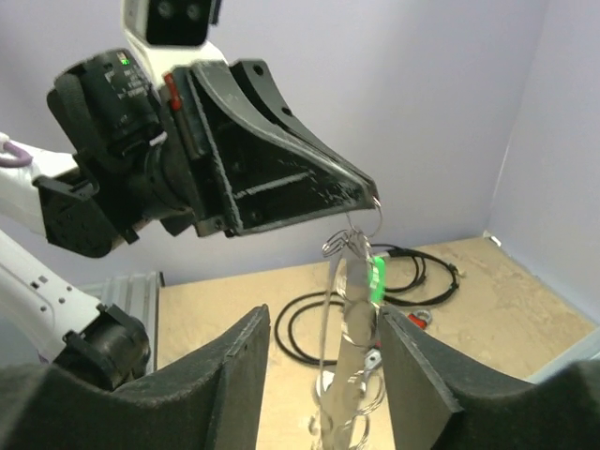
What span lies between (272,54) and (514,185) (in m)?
0.578

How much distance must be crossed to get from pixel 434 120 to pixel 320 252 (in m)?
0.349

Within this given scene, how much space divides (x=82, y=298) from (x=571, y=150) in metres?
0.803

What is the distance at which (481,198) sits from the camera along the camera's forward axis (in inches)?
35.85

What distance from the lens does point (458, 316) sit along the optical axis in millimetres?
687

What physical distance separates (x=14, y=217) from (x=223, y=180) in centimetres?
23.8

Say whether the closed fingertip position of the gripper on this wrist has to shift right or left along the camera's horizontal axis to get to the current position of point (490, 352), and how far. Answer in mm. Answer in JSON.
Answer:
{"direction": "right", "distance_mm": 289}

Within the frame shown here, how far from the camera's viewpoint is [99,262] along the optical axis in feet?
2.458

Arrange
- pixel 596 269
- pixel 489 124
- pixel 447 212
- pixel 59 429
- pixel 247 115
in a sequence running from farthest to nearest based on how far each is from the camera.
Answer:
pixel 447 212, pixel 489 124, pixel 596 269, pixel 247 115, pixel 59 429

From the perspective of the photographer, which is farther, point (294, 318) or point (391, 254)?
point (391, 254)

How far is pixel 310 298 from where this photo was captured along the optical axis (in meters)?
0.729

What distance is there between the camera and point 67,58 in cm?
57.9

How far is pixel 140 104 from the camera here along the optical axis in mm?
285

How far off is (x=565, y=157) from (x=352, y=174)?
2.316 ft

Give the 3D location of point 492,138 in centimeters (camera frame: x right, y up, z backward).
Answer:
(41.2, 18.5, -84.2)

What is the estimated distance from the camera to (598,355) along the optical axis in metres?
0.329

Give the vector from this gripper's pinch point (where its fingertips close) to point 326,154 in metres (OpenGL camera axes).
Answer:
(0.005, 0.066, -0.069)

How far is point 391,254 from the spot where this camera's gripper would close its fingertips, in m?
0.715

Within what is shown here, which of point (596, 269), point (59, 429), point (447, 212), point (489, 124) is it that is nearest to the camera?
point (59, 429)

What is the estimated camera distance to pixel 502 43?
29.41 inches

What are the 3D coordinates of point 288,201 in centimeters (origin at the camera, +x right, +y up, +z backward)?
(-0.6, 1.3, -22.7)

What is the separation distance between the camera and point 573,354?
343 millimetres

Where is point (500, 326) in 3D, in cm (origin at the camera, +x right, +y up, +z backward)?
(33.9, -17.2, -66.1)

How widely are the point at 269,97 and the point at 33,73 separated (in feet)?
1.636

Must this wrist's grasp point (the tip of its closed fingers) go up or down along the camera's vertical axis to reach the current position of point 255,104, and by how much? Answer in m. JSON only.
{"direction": "up", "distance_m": 0.098}

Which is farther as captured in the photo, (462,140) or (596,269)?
(462,140)
